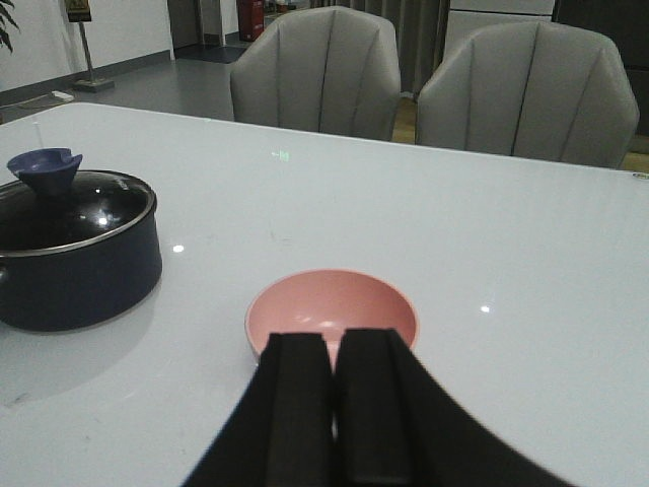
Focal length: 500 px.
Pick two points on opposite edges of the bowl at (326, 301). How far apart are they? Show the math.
True size ~ 13.3 cm
Edge pixels: (245, 317), (416, 317)
Apparent size = 416 - 245 = 171 px
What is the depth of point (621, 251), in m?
0.594
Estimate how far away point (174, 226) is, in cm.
62.6
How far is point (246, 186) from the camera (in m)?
0.739
